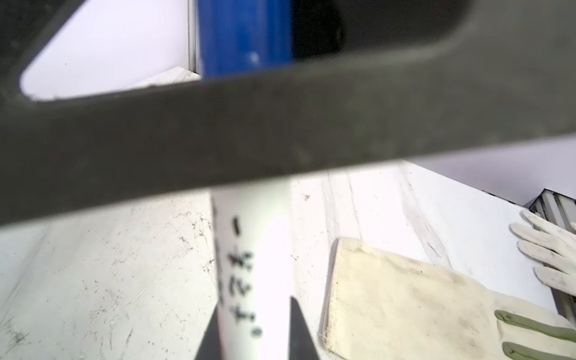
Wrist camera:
Give the 3D distance separating the point at <318, 277> and the point at <98, 314>. Answer: Just about 218 mm.
Looking at this photo, what's the depth of the point at <318, 277>? Answer: Roughly 352 mm from the viewpoint.
Give me the range from the camera to the point at <98, 314>. Answer: 274 mm from the camera.
Seen from the camera, which is farther off, the point at <218, 350> or the point at <388, 340>? Answer: Looks like the point at <388, 340>.
which one is more distant the point at <511, 332> or the point at <162, 39> Answer: It would be the point at <162, 39>.
